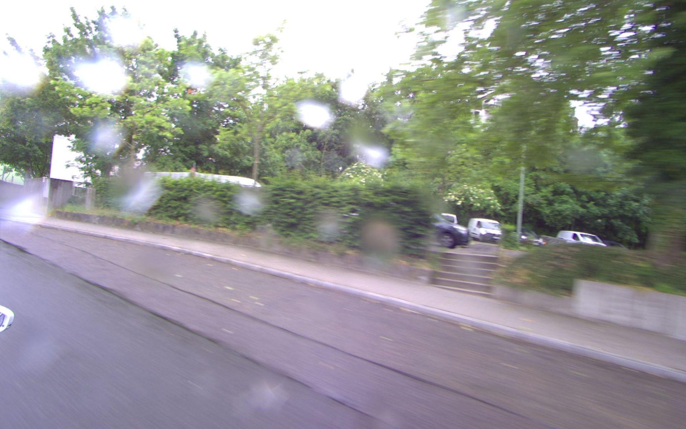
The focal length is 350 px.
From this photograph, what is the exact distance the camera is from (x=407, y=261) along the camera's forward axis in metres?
9.47

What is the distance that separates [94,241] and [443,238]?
12444mm

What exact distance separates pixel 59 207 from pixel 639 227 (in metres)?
42.0

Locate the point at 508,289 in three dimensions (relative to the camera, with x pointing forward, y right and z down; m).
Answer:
(7.98, 3.71, 1.42)

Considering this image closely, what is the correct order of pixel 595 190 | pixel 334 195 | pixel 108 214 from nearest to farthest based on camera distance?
pixel 595 190
pixel 334 195
pixel 108 214

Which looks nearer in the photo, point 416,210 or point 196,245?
point 416,210

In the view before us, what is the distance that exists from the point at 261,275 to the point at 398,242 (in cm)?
393

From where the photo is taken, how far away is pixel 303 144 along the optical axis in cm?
3148

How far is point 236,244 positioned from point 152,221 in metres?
4.49

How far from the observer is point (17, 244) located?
8.88m

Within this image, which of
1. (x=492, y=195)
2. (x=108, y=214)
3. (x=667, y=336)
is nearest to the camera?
(x=667, y=336)

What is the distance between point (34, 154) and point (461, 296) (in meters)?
45.6

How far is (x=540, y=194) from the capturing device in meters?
29.4

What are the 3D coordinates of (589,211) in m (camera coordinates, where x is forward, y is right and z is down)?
(31.09, 21.63, -1.04)

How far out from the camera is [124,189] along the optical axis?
15517 mm

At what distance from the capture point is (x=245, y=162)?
2270 centimetres

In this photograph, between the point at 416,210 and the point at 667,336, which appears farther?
the point at 416,210

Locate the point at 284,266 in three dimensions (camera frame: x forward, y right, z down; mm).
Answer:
(9353, -1580, 1091)

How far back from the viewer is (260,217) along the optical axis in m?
12.3

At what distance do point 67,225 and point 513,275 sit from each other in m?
15.7

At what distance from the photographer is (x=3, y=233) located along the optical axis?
10480 mm

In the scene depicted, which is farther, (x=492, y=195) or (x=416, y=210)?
(x=492, y=195)

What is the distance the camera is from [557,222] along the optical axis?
30.5 meters
